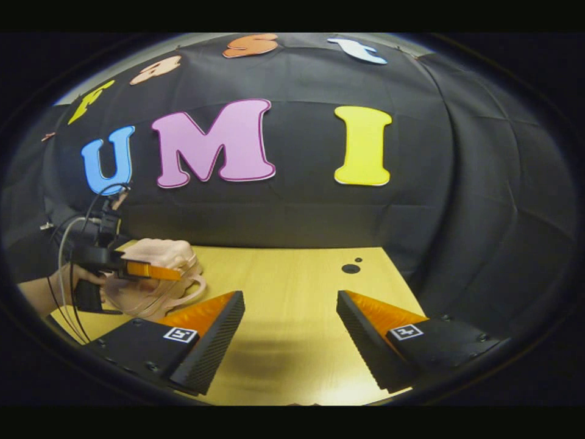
Q1. In this picture, how far from the camera is the wooden table located at (284, 286)? In centimeters, please. Round it. Answer in JSON.
A1. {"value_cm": 48}

Q2. What depth does the camera see point (236, 175) at? In centimeters, please. Round it. Answer in JSON.
A2. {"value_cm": 50}

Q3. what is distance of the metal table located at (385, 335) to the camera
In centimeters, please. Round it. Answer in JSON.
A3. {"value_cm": null}

